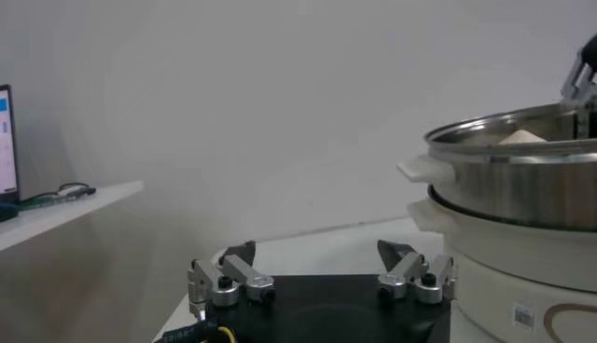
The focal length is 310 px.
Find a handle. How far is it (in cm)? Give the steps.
Location: (425, 170)
Opposite edges: (399, 169), (453, 169)
Apparent size = 453 − 399 = 54 px
True size ≈ 5.9 cm
Distance from the camera = focal length × true size ÷ apparent size = 310 × 5.9 ÷ 54 = 33.9 cm
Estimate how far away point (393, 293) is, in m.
0.14
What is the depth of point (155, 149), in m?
0.70
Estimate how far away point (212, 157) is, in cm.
70.1
